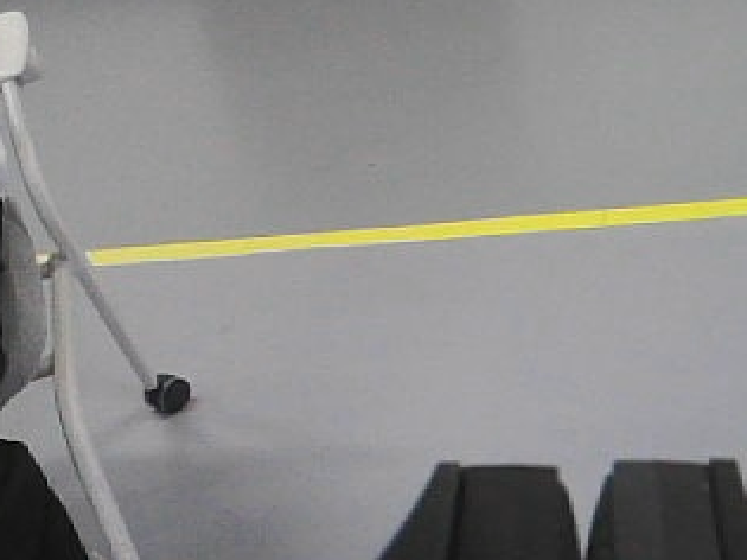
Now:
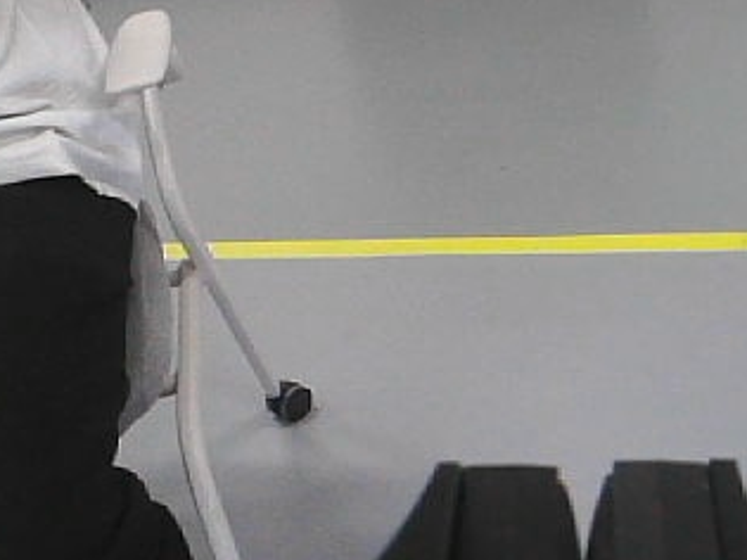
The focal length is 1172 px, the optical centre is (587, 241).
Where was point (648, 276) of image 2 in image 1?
[514, 255]
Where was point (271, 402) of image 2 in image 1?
[150, 394]
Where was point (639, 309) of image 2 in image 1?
[506, 286]
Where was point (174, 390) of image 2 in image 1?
[51, 371]
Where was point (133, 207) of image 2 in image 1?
[0, 198]
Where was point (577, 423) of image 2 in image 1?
[451, 393]
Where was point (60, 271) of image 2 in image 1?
out of view
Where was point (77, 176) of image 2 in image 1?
out of view
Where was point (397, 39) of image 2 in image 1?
[261, 48]
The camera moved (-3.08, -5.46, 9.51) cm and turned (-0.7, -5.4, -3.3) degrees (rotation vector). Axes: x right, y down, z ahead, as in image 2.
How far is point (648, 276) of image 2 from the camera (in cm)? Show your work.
In image 1: (514, 255)
Lens distortion: small
Without the rotation = (514, 255) rotated by (0.7, 5.4, 3.3) degrees = (624, 240)
Shift in y = 240 - 276 = -36 px
Pixels from centre = 240 - 241 = -1 px
Depth = (focal length * move down - pixels from centre * move ahead) / shift = (1172 * (-5.46) - (-1) * 9.51) / (-36) = (-6399.12 - (-9.51)) / (-36) = -6389.61 / (-36) = 177.5 cm
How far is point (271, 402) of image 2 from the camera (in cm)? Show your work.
In image 1: (150, 394)
Lens distortion: small
Without the rotation = (150, 394) rotated by (0.7, 5.4, 3.3) degrees = (265, 354)
Shift in y = 354 - 402 = -48 px
Pixels from centre = 354 - 241 = 113 px
Depth = (focal length * move down - pixels from centre * move ahead) / shift = (1172 * (-5.46) - 113 * 9.51) / (-48) = (-6399.12 - 1074.63) / (-48) = -7473.75 / (-48) = 155.7 cm
